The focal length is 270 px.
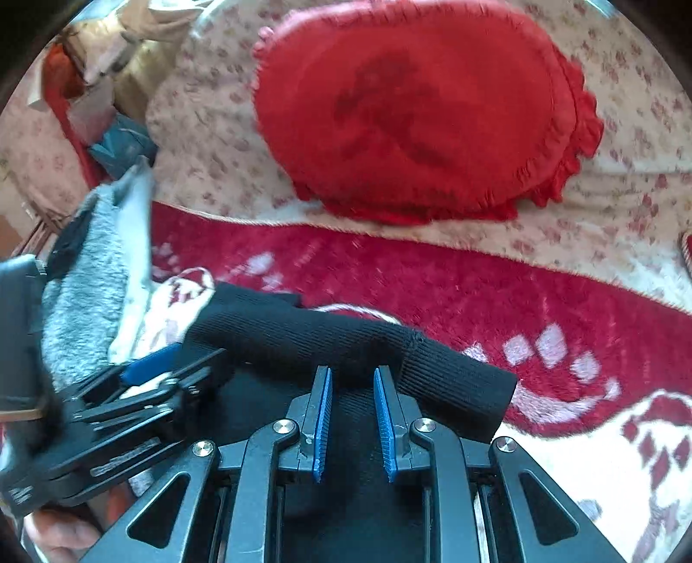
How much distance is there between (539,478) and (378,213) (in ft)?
0.960

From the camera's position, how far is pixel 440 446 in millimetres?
66

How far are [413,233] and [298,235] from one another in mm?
123

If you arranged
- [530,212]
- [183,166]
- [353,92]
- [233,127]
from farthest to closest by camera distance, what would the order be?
1. [183,166]
2. [233,127]
3. [530,212]
4. [353,92]

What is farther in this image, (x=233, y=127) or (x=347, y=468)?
(x=233, y=127)

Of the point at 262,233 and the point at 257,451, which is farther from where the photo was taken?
the point at 262,233

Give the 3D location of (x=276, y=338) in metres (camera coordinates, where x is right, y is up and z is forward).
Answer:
(-0.037, -0.017, 0.135)

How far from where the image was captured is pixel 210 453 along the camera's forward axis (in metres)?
0.062

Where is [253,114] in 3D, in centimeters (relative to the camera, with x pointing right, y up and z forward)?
(-16.8, 34.2, 36.3)

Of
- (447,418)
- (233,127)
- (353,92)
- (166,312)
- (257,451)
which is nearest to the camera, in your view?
(257,451)

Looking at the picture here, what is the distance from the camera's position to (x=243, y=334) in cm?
14.1

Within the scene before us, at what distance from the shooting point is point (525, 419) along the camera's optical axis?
119mm

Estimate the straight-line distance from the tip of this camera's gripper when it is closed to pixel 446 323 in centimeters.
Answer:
8.1

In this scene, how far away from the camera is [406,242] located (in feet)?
0.753

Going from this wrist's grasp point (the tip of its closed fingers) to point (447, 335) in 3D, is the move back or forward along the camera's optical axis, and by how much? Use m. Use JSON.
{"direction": "forward", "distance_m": 0.036}

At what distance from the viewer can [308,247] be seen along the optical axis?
10.28 inches

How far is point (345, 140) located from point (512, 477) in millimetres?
293

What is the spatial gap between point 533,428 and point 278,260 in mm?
257

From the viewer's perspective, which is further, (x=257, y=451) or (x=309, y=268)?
(x=309, y=268)

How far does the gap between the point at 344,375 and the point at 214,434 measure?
0.080 meters

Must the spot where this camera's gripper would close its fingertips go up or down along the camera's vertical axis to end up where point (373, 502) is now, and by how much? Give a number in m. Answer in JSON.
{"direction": "down", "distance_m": 0.050}

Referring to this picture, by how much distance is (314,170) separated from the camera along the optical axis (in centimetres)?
28.5

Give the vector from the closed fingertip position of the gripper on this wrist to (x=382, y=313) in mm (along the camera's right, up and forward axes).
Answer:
(24, 32, 59)

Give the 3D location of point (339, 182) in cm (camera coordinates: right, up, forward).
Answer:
(-1.0, 14.4, 28.6)

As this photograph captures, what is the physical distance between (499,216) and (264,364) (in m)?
0.287

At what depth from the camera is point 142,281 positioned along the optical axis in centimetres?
32.7

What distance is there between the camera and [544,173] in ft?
0.643
